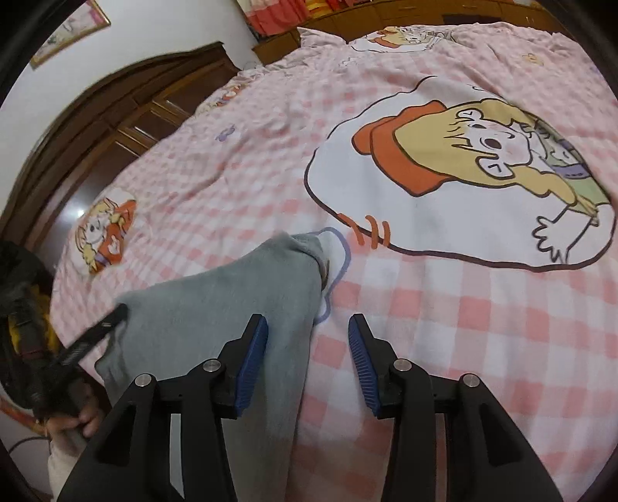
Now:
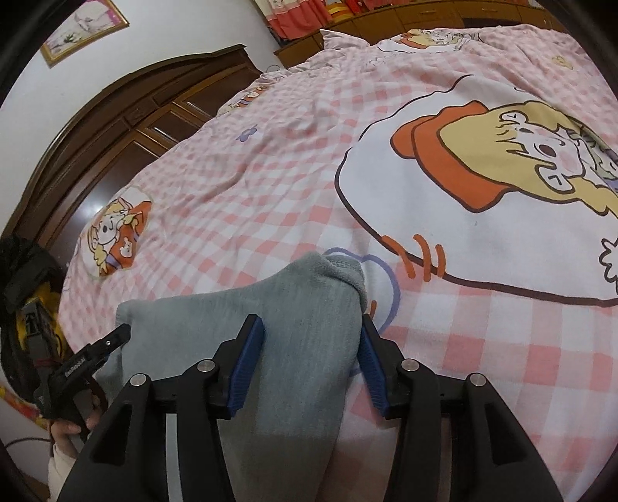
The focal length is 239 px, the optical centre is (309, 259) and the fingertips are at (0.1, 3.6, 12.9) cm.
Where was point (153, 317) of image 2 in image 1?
[147, 302]
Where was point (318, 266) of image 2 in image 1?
[286, 243]
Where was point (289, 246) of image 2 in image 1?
[265, 233]
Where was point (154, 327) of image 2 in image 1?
[150, 310]
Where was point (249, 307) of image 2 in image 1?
[234, 280]
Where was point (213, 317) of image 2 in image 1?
[203, 293]
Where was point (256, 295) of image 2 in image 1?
[239, 271]
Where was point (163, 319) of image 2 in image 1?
[157, 302]
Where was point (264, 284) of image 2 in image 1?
[242, 260]
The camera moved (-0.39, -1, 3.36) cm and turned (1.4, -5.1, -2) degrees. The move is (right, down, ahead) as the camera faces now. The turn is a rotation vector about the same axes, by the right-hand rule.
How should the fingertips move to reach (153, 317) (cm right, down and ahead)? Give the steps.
In image 1: (147, 302)
Lens distortion: too large to triangulate
Depth ≈ 17.4 cm
Right of the camera ≈ -13.9 cm
Down from the camera ≈ 5.2 cm
From the fingertips = (right, down, depth) − fingertips = (-13.9, 5.2, 17.4) − (0.1, 3.6, 12.9) = (-14.0, 1.6, 4.5) cm
Between the fingers? no
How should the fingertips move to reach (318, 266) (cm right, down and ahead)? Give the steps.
In image 1: (286, 243)
Lens distortion: too large to triangulate
Depth ≈ 11.9 cm
Right of the camera = (x − centre x) × depth / focal length = (318 − 309) × 11.9 / 239 = 0.4 cm
Down from the camera = (y − centre y) × depth / focal length = (266 − 259) × 11.9 / 239 = 0.3 cm
From the fingertips = (right, down, depth) − fingertips = (0.4, 0.3, 11.9) − (0.1, 3.6, 12.9) = (0.3, -3.3, -1.0) cm
Between the fingers? no
